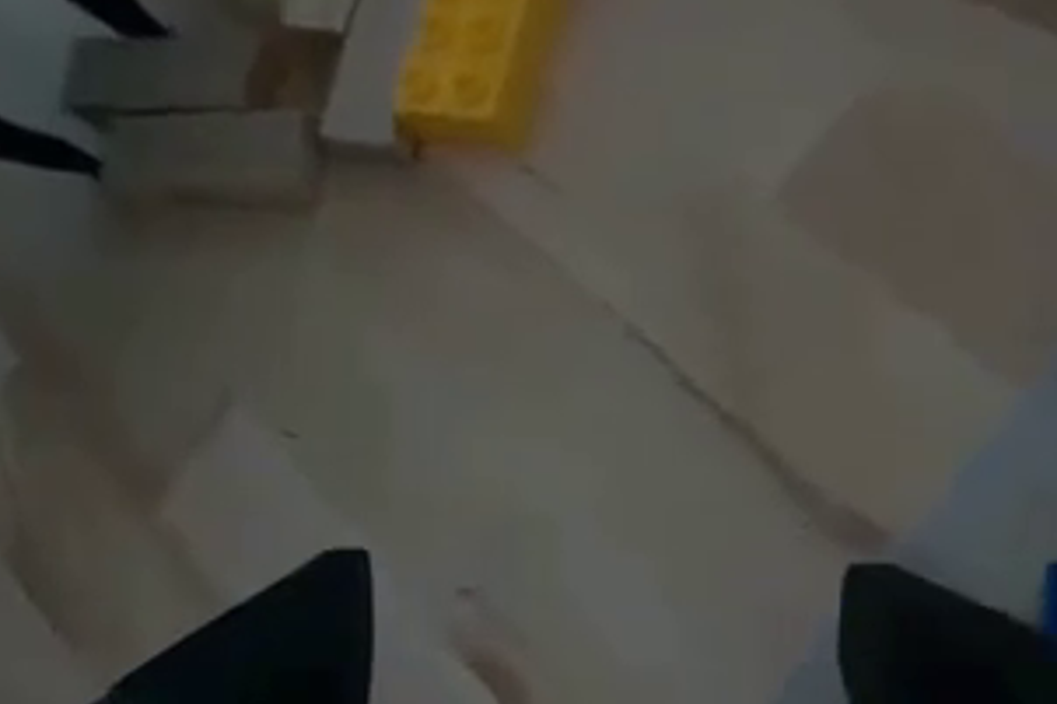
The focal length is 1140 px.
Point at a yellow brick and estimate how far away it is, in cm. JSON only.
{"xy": [470, 82], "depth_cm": 30.4}
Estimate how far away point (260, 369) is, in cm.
33.6
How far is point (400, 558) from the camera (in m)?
0.30
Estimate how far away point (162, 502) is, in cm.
34.0
